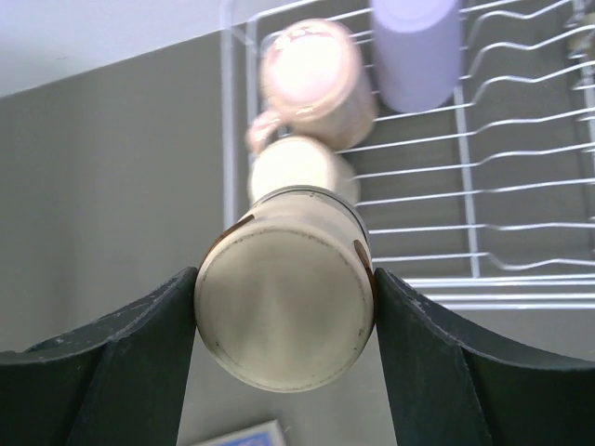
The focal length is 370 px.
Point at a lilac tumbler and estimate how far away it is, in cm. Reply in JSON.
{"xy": [418, 62], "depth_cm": 29.0}
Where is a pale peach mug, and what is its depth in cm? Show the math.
Location: (314, 83)
Edges: (305, 20), (312, 137)
Apparent span = sqrt((312 - 305)**2 + (137 - 20)**2) = 117 px
Physical span ~ 9.3 cm
Depth = focal length * physical span / apparent span = 370 * 9.3 / 117 = 29.4 cm
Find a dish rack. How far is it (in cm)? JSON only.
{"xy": [476, 206], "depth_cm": 36.8}
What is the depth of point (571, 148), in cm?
34.5
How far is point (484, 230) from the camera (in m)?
0.363
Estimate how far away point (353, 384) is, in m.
0.388
